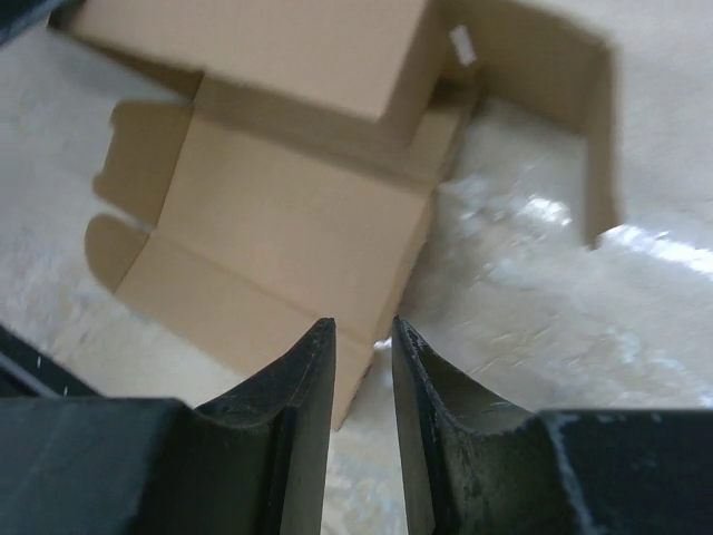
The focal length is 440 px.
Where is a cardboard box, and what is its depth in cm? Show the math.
Pixel: (271, 236)
Opposite edges: (218, 357), (279, 141)
Apparent size = sqrt((279 - 218)^2 + (357 - 141)^2) = 224 px
Physical size ≈ 13.7 cm
Depth = focal length * physical size / apparent size = 440 * 13.7 / 224 = 26.9 cm
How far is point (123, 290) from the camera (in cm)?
29.9
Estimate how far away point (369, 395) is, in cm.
23.8
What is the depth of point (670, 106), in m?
0.19
